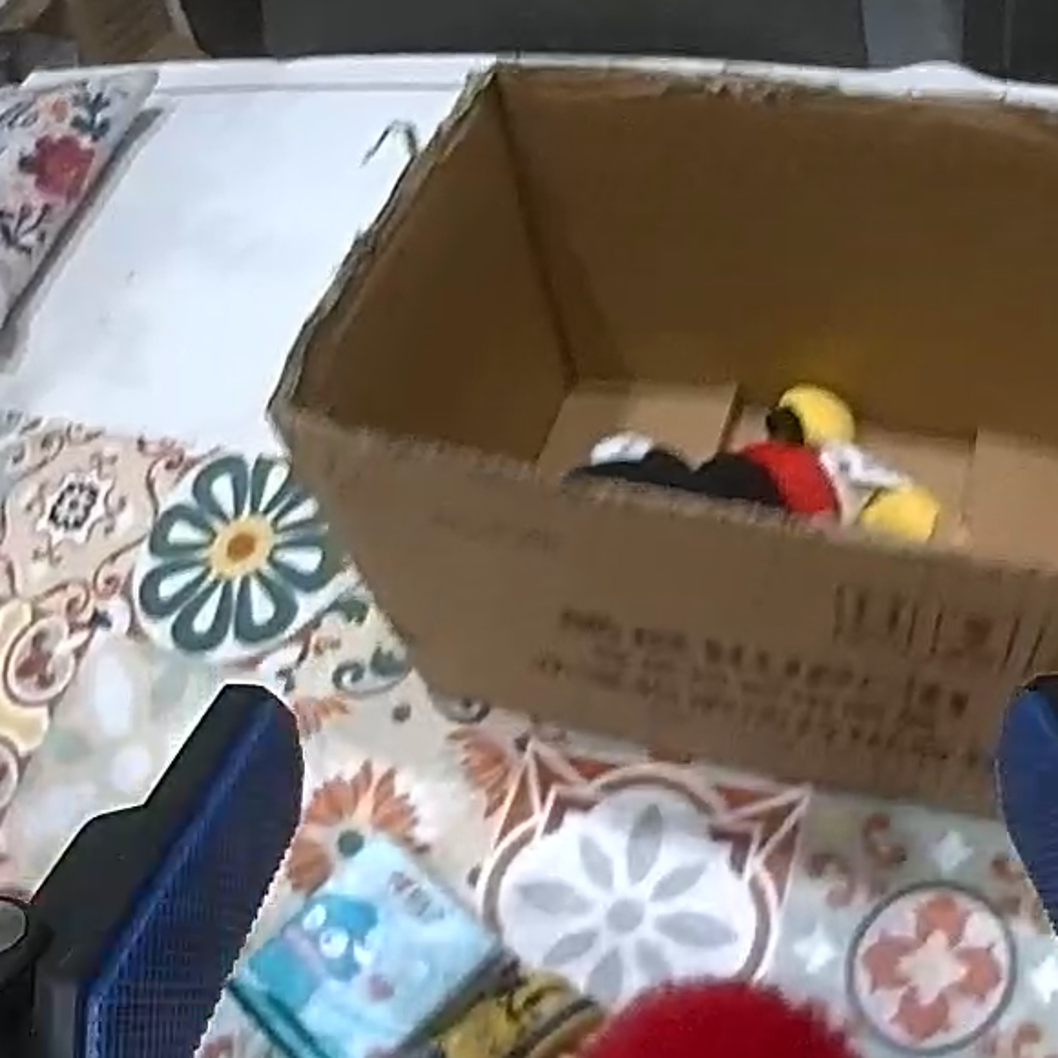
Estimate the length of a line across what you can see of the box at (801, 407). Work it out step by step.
Actual size ≈ 19.6 cm
Edge pixels: (749, 767), (848, 94)
Size in the image = √((848 − 749)² + (767 − 94)²) = 680 px
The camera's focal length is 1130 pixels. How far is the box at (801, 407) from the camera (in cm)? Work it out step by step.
Depth = focal length × actual size / size in the image = 1130 × 19.6 / 680 = 32.6 cm
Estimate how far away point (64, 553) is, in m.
0.429
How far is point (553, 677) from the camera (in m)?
0.317
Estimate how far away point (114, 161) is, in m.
0.629
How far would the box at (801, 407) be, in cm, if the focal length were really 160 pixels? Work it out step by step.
Depth = focal length × actual size / size in the image = 160 × 19.6 / 680 = 4.6 cm
